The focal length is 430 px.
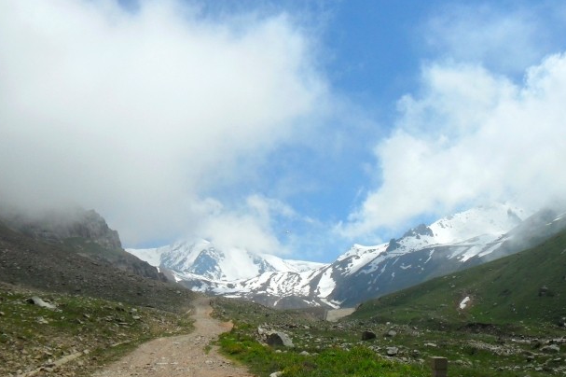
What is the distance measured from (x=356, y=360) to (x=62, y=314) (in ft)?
93.9

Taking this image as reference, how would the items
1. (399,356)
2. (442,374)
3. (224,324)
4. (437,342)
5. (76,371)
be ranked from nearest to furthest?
(442,374) < (76,371) < (399,356) < (437,342) < (224,324)

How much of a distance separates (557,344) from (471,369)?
22.7 m

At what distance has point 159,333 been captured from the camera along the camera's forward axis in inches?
1958

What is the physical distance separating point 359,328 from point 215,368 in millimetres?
56086

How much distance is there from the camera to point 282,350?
34372 mm

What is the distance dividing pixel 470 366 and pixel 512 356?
9.31 meters

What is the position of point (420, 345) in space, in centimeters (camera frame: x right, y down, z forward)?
(1618, 1862, 5143)

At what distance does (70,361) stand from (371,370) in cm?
1873

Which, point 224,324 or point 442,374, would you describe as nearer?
point 442,374

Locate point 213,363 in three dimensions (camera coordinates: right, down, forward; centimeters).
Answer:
(-474, 1201, 2939)

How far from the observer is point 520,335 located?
7396 centimetres

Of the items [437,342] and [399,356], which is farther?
[437,342]

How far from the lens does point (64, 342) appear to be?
31735mm

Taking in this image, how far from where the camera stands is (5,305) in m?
36.5

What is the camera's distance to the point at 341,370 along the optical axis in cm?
2289

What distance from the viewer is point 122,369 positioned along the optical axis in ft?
89.5

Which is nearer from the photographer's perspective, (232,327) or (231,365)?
(231,365)

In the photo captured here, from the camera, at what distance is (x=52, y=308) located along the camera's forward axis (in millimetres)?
40879

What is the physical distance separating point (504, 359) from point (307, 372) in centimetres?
3012

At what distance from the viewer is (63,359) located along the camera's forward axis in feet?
88.1

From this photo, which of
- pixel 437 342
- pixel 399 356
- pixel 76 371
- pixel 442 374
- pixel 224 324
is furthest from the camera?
pixel 224 324

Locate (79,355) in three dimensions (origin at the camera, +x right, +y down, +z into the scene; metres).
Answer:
(-14.17, 11.61, 29.59)
